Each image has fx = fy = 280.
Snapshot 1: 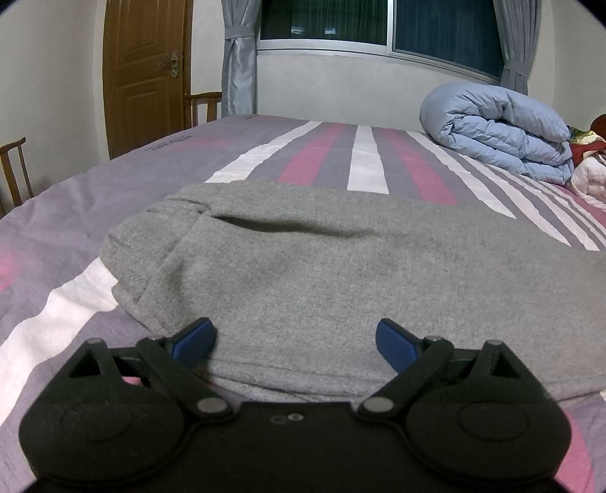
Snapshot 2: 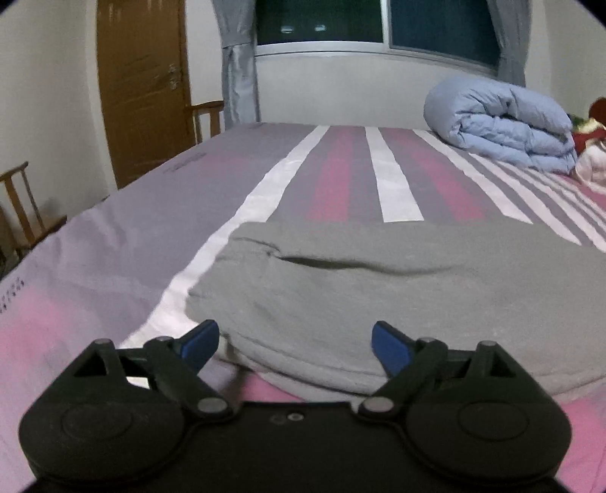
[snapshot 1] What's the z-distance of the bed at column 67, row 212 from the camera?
approx. 28.0 centimetres

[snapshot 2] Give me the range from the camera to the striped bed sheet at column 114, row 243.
approx. 31.8 centimetres

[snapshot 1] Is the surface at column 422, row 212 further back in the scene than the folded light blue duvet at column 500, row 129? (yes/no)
no

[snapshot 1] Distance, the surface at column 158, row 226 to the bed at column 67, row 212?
approx. 23.8 centimetres

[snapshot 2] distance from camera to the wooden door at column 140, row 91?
approx. 146.1 centimetres

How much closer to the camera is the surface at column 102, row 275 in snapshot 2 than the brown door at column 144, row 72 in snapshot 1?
114.5 centimetres

